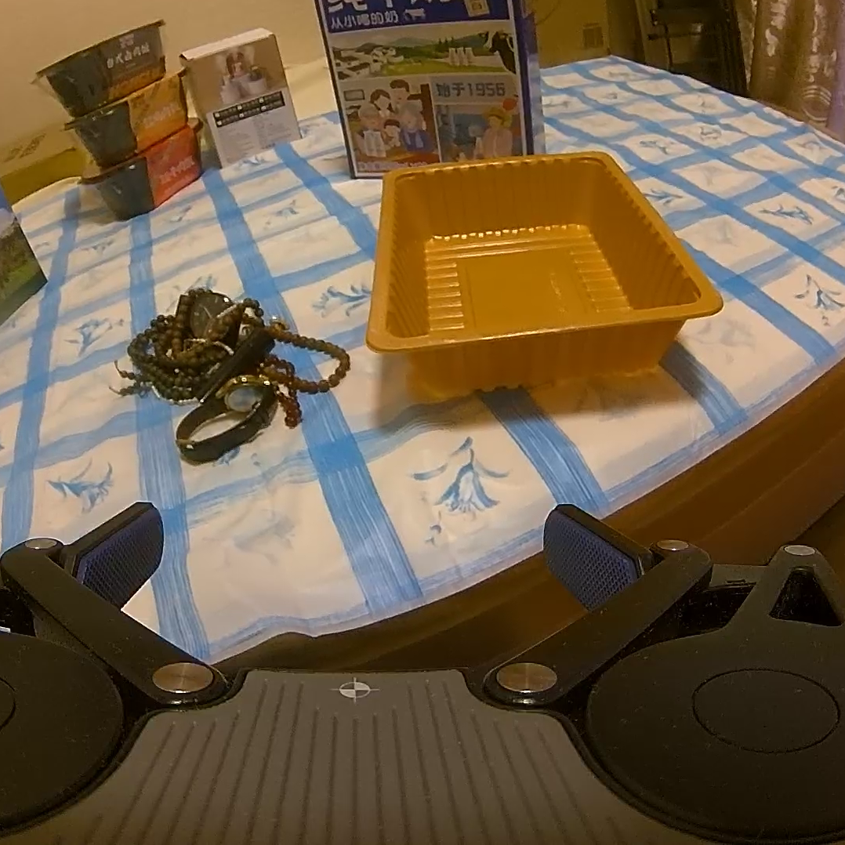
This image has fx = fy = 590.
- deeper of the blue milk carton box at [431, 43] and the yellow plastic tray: the blue milk carton box
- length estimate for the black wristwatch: 8.0 centimeters
